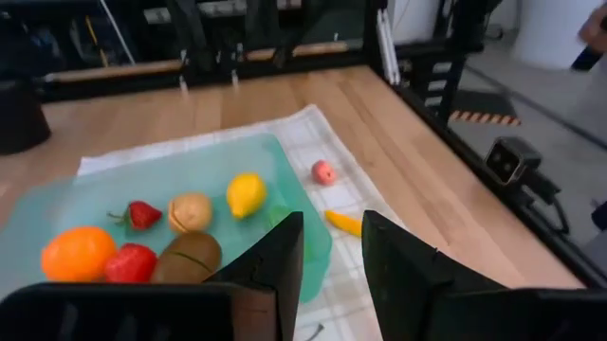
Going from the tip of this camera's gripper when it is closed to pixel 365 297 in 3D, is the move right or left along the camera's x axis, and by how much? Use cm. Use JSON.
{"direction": "right", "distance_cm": 4.2}

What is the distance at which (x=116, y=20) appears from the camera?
83.7cm

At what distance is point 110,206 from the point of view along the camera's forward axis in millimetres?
335

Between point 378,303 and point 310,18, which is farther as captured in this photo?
point 310,18

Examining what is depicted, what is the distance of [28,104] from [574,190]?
2055mm

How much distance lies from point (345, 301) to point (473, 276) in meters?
0.223

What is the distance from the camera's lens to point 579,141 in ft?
6.016

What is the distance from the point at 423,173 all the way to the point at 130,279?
1.137ft

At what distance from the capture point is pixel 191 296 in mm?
36

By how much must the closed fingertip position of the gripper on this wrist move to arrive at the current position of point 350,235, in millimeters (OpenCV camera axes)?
(36, 46, 214)

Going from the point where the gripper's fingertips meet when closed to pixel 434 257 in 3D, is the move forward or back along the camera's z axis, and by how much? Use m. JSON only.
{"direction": "back", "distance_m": 0.039}

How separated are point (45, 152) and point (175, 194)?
0.290 metres

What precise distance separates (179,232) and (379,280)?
0.266 meters

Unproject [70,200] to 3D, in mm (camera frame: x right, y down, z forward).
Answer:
(-245, 28, 316)

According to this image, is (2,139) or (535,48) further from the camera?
(535,48)

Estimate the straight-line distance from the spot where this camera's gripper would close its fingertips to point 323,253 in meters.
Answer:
0.125

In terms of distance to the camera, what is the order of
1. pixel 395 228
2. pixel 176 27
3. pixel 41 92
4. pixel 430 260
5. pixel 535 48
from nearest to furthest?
pixel 430 260 < pixel 395 228 < pixel 176 27 < pixel 41 92 < pixel 535 48

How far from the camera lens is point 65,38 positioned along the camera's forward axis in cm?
196.1

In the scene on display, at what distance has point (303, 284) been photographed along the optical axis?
23.7 centimetres

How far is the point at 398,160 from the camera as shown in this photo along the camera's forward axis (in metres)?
0.429

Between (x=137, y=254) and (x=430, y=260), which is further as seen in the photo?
(x=137, y=254)

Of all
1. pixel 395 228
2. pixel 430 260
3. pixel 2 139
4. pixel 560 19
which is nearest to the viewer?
pixel 430 260

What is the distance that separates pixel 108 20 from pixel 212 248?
0.885 meters

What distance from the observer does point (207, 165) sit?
358 mm

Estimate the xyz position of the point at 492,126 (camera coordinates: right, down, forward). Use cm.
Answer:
(123.4, -31.4, 201.8)

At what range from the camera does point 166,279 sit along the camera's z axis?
0.803 ft

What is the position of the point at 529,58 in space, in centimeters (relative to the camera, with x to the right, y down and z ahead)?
(205.8, -106.7, 280.0)
